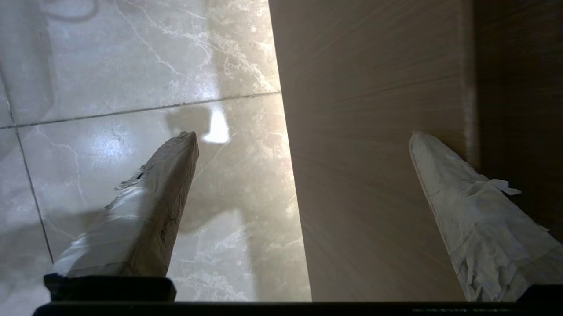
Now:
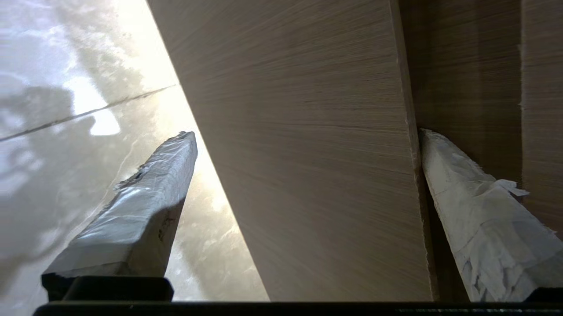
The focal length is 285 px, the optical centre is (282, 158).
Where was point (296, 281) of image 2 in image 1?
[339, 284]
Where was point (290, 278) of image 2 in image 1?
[335, 281]
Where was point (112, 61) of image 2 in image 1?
[235, 64]
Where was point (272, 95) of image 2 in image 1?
[347, 69]
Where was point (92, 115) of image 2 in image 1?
[209, 104]
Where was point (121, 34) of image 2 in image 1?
[248, 43]
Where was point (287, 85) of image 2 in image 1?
[361, 55]
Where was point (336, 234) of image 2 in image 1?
[384, 220]
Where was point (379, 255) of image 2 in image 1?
[425, 244]
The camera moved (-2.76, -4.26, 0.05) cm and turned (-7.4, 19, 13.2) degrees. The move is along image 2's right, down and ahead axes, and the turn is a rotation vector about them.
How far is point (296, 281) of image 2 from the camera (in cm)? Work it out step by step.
In image 1: (339, 284)
Lens distortion: small
Without the rotation = (339, 284) rotated by (7.4, -19, -13.2) degrees = (265, 235)
Shift in y = 235 − 281 = -46 px
Pixels from centre = 235 − 158 = 77 px
Depth = (focal length × move down − pixels from centre × move ahead) / shift = (285 × (-4.26) − 77 × 0.05) / (-46) = (-1214.1 − 3.85) / (-46) = -1217.95 / (-46) = 26.5 cm
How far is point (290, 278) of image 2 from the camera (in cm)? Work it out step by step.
In image 1: (335, 281)
Lens distortion: small
Without the rotation = (335, 281) rotated by (7.4, -19, -13.2) degrees = (261, 234)
Shift in y = 234 − 278 = -44 px
Pixels from centre = 234 − 158 = 76 px
Depth = (focal length × move down − pixels from centre × move ahead) / shift = (285 × (-4.26) − 76 × 0.05) / (-44) = (-1214.1 − 3.8) / (-44) = -1217.9 / (-44) = 27.7 cm
